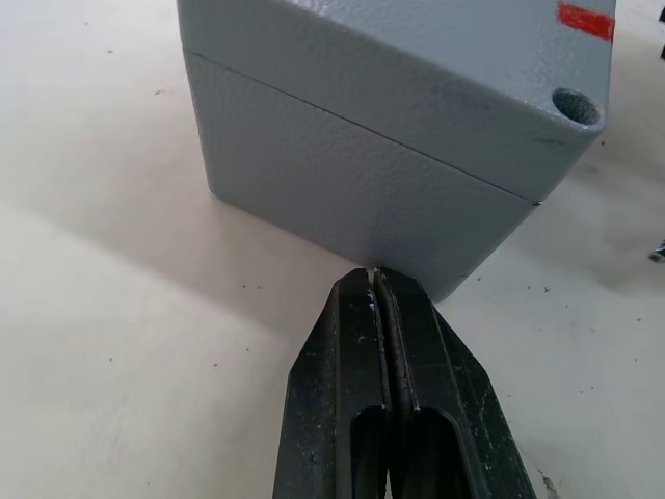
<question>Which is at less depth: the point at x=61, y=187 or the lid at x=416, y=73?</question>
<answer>the lid at x=416, y=73</answer>
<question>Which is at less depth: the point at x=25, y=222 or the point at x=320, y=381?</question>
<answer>the point at x=320, y=381</answer>
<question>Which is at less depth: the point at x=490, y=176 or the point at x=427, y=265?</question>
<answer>the point at x=490, y=176</answer>
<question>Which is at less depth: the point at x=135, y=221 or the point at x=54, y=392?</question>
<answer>the point at x=54, y=392</answer>
